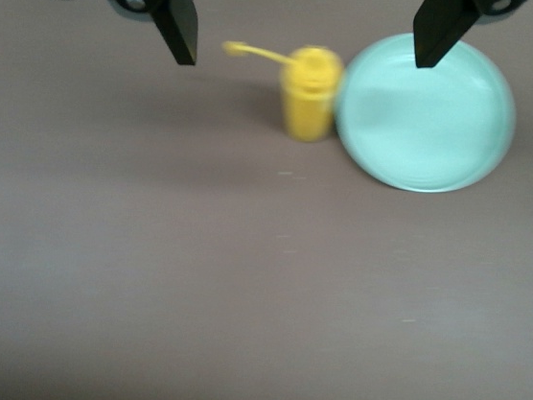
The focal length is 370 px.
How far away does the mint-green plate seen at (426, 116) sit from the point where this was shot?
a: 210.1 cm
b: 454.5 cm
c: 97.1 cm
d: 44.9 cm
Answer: d: 44.9 cm
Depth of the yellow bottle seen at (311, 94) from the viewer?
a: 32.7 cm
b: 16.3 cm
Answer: a: 32.7 cm
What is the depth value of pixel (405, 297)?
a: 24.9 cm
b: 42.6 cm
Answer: b: 42.6 cm
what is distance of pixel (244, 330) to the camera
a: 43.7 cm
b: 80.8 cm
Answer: a: 43.7 cm
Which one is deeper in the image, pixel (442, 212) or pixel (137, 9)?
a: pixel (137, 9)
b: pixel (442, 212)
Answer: b: pixel (442, 212)
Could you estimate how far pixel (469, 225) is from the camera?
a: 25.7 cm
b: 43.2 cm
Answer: b: 43.2 cm
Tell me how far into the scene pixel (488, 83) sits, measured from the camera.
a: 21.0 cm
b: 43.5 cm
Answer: b: 43.5 cm
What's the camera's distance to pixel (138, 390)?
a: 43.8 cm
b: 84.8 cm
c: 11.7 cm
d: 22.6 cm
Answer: a: 43.8 cm
